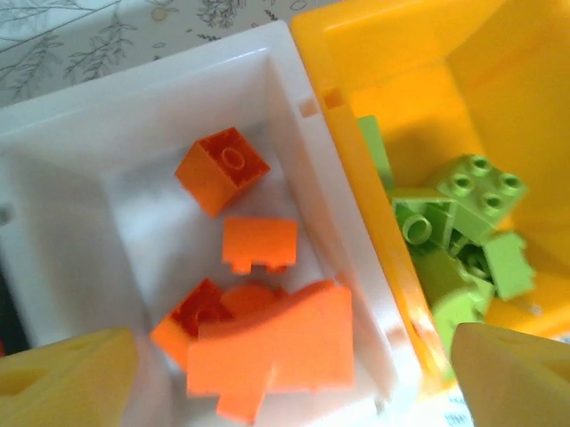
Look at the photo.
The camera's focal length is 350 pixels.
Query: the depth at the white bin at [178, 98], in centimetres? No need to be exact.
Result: It's 14 centimetres away.
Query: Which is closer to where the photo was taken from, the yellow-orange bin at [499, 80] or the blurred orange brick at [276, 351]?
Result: The blurred orange brick, by the look of it.
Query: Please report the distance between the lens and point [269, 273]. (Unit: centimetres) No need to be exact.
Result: The camera is 20 centimetres from point [269, 273].
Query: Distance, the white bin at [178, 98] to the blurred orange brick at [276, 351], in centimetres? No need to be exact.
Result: That's roughly 11 centimetres.
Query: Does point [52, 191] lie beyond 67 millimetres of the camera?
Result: Yes
